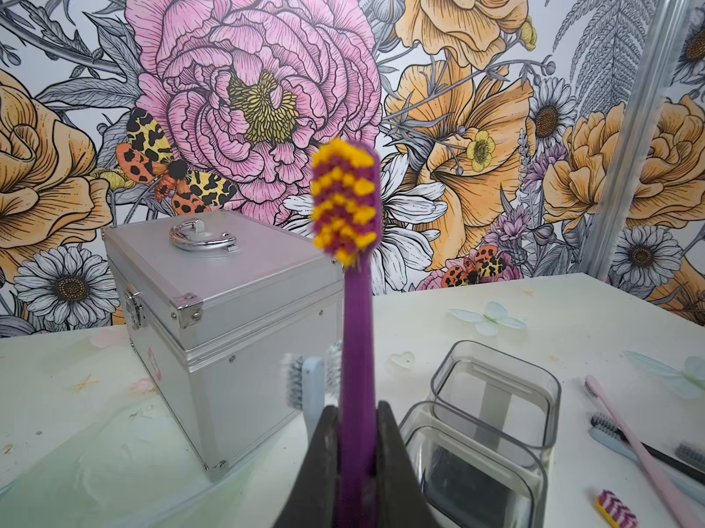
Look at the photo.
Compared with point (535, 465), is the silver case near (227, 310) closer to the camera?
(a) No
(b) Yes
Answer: (a) No
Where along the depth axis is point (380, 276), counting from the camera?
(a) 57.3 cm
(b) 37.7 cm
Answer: (a) 57.3 cm
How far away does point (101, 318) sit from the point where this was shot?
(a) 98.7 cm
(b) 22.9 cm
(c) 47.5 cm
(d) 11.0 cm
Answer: (c) 47.5 cm
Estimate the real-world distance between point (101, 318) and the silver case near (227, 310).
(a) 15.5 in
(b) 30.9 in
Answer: (a) 15.5 in
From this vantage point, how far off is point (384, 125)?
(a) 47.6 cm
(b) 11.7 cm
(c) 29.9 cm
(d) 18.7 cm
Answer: (a) 47.6 cm
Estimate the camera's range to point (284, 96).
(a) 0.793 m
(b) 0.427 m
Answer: (b) 0.427 m
